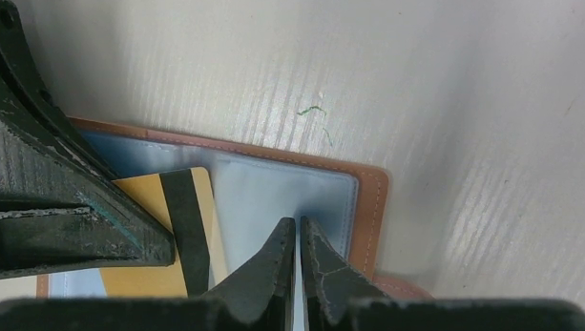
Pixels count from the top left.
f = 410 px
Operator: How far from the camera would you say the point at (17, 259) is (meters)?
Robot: 0.156 m or so.
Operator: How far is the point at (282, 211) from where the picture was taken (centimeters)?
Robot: About 15.9 cm from the camera.
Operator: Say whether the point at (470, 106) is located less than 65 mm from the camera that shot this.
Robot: No
